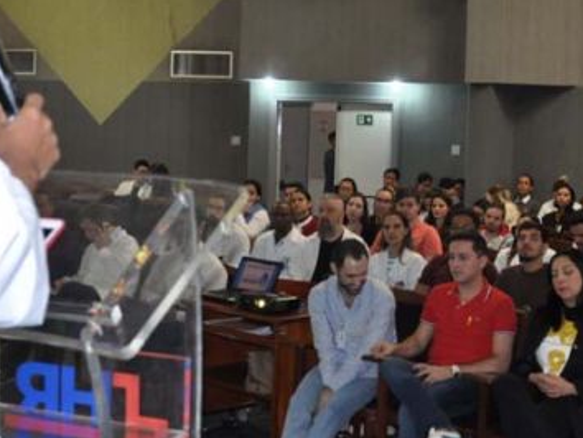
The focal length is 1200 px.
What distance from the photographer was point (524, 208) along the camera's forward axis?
1318cm

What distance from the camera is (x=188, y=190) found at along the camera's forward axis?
200 cm

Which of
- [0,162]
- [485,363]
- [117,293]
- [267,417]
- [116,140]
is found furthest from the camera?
[116,140]

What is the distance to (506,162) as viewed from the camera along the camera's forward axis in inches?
562

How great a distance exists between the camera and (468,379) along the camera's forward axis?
5.56 meters

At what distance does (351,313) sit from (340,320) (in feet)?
0.21

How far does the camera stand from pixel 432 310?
5.82 metres

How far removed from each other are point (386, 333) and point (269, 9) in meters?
9.76

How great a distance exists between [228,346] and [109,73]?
35.6 ft

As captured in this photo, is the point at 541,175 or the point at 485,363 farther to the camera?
the point at 541,175

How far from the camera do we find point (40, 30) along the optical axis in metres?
17.0

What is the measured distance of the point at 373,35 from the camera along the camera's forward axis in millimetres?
14852

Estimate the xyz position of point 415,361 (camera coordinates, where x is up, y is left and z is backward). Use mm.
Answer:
(-689, -602, -5870)

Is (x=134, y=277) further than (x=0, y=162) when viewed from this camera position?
Yes

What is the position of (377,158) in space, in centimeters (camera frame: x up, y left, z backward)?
(75, -108, -1503)

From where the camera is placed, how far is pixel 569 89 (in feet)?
46.1

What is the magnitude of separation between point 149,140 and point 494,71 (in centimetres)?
523

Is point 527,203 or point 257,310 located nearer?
point 257,310

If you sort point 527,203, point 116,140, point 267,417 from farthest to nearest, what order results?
point 116,140 → point 527,203 → point 267,417

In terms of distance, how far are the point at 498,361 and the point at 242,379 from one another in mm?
1687

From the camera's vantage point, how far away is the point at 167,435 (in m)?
2.15

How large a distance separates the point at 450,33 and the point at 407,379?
9585mm

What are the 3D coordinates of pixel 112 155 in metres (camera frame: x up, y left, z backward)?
(0.89, 2.50, -16.76)
